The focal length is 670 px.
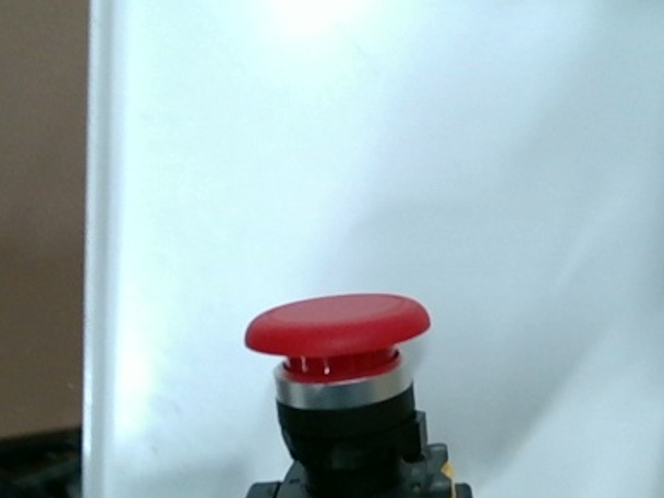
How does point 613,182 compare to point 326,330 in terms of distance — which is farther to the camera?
point 613,182

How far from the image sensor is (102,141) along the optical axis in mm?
198

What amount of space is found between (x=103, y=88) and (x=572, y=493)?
19.3 centimetres

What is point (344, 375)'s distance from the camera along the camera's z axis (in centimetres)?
13.4

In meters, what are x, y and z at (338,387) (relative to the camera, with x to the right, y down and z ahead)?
(0.002, 0.027, 0.131)

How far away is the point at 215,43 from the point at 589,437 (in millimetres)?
168

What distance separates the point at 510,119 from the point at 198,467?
14.4cm

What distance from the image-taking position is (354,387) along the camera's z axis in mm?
131

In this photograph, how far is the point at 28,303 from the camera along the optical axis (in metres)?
0.355

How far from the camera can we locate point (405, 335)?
0.447ft

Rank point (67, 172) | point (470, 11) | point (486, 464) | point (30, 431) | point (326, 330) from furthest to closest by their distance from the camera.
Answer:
1. point (30, 431)
2. point (67, 172)
3. point (486, 464)
4. point (470, 11)
5. point (326, 330)

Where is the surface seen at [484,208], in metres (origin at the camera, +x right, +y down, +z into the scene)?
(0.046, -0.012, 0.198)

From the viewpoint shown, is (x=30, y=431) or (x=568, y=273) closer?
(x=568, y=273)

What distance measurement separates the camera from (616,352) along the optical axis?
202 mm

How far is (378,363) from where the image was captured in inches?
5.42

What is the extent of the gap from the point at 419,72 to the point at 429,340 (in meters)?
0.081

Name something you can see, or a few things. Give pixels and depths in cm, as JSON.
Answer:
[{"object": "button", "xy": [335, 327], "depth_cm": 13.3}]

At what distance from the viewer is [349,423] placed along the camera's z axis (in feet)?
0.430
